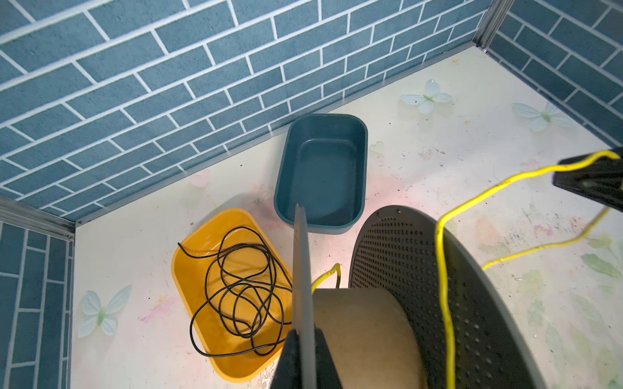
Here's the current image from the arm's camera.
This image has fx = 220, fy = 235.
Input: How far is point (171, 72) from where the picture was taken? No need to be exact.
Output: It's about 39 cm away.
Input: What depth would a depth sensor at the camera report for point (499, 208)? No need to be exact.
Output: Close to 41 cm.
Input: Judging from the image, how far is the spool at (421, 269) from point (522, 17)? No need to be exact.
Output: I'd say 79 cm.
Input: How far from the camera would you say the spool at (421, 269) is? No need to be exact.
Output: Looks like 11 cm.
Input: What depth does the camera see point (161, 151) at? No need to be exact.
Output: 50 cm, roughly.
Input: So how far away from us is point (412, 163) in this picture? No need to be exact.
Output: The depth is 47 cm.
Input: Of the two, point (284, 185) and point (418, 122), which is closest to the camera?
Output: Point (284, 185) is nearer.
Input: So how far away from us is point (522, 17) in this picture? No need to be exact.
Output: Depth: 54 cm.
